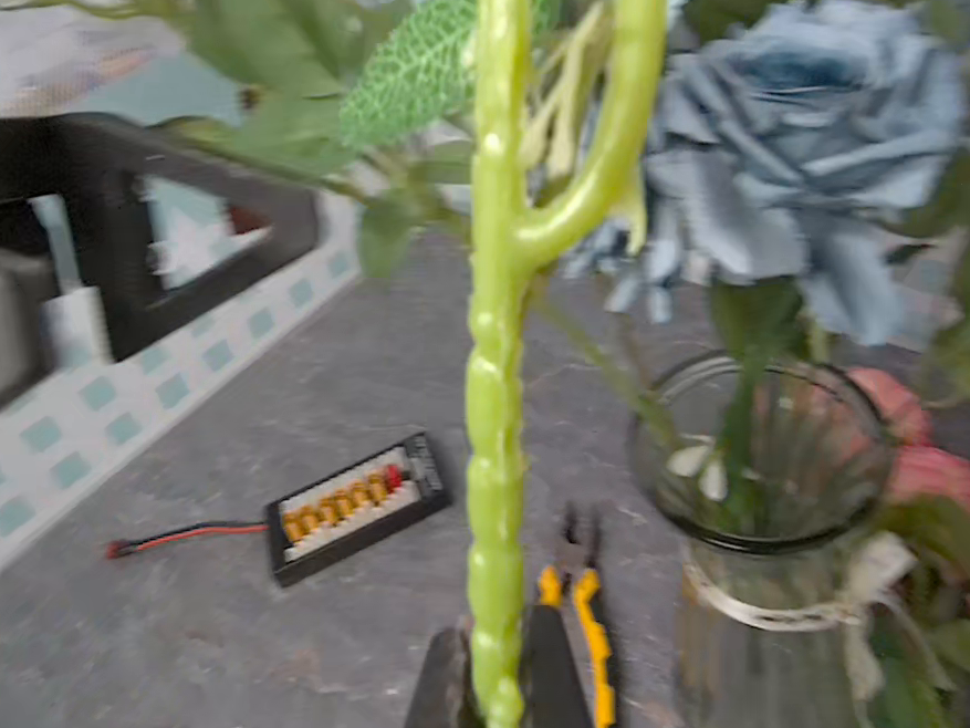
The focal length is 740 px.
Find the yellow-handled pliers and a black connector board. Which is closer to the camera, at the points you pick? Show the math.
Yellow-handled pliers: pixel (574, 565), depth ≈ 50.1 cm
Black connector board: pixel (389, 487), depth ≈ 59.4 cm
Comparison: 50.1 < 59.4
Closer: yellow-handled pliers
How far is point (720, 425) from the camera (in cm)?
30.3
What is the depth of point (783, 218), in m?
0.21
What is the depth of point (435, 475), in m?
0.59
